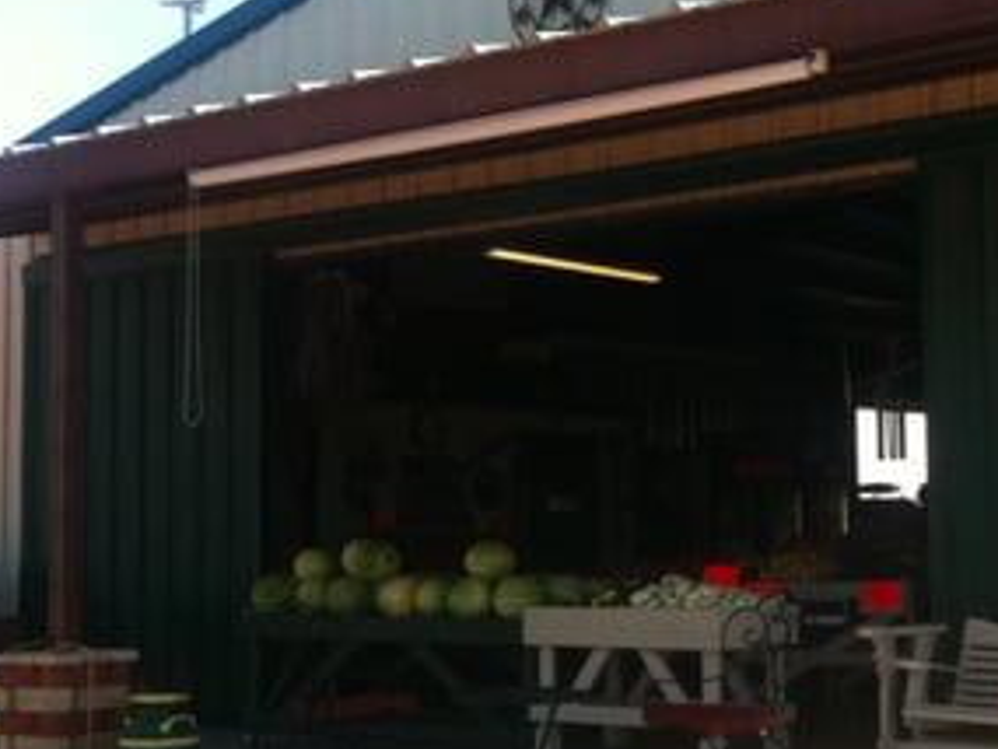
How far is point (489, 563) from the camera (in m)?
9.703
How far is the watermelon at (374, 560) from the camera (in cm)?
1006.2
